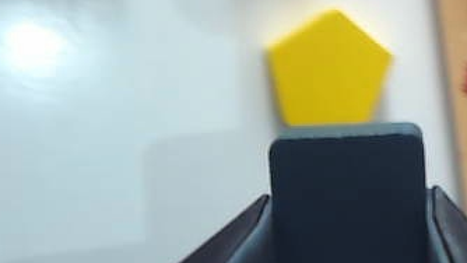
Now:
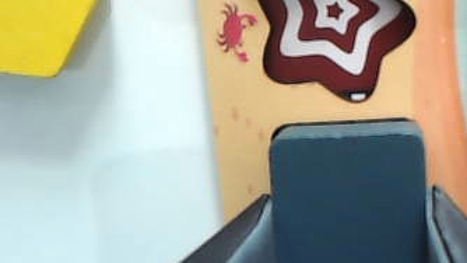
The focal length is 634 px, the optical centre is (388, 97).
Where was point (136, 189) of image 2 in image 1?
hidden
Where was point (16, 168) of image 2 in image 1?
hidden
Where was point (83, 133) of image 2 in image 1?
hidden
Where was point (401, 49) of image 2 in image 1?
out of view
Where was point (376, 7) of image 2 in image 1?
out of view
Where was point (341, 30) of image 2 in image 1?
out of view
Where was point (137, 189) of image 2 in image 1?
hidden
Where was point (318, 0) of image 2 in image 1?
out of view
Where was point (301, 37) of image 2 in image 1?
out of view
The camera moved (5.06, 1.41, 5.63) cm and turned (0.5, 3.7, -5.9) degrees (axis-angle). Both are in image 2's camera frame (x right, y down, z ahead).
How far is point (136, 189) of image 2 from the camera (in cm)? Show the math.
Same point in image 1: hidden, so can't triangulate
Depth: about 15.5 cm
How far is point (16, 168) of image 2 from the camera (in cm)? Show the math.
Same point in image 1: hidden, so can't triangulate
Depth: about 15.0 cm
